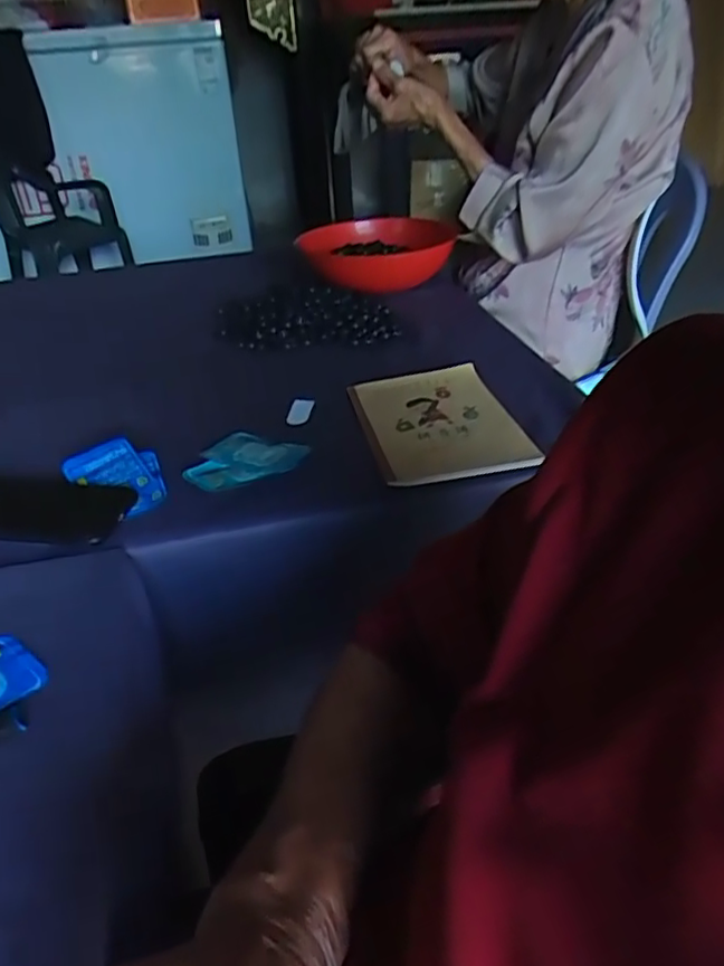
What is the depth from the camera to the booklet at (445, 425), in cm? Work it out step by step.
Opposite edges: (348, 389), (543, 459)
True size parallel to the image plane ≈ 20.8 cm
Apparent size = √((543 - 348)² + (459 - 389)²) = 207 px
Focal length ≈ 690 px
Distance from the camera = focal length × true size / apparent size = 690 × 20.8 / 207 = 69.3 cm
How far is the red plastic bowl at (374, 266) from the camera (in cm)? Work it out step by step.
Opposite edges: (295, 244), (455, 244)
True size parallel to the image plane ≈ 24.9 cm
Apparent size = 455 - 295 = 160 px
Distance from the camera = focal length × true size / apparent size = 690 × 24.9 / 160 = 107.4 cm
